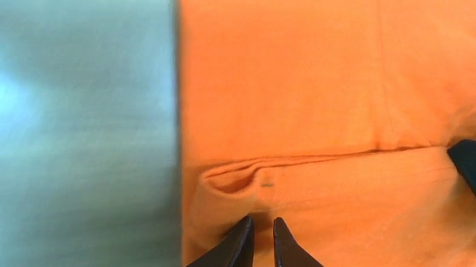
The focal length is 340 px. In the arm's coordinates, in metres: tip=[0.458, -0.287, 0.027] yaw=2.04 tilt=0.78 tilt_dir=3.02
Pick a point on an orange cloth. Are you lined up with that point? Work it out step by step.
Orange cloth: pixel (330, 87)
Where the gripper would land if lowered straight down: (256, 222)
Offset right in the image ≈ 0.039 m
Offset up in the image ≈ 0.060 m
Image right, in the arm's axes = (cos(yaw), sin(yaw)) = (cos(2.04), sin(2.04)) = (-0.452, 0.892)
Image up, in the arm's axes = (-sin(yaw), cos(yaw)) = (-0.892, -0.452)
Move = offset right × image right + offset up × image up = 0.039 × (-0.452, 0.892) + 0.060 × (-0.892, -0.452) = (-0.071, 0.008) m
Goal = tip + move = (0.458, -0.287) + (-0.071, 0.008) = (0.387, -0.279) m
Length of the move = √((-0.071)² + 0.008²) = 0.071 m
Lined up (within 0.02 m)? 0.071 ≥ 0.02, so no
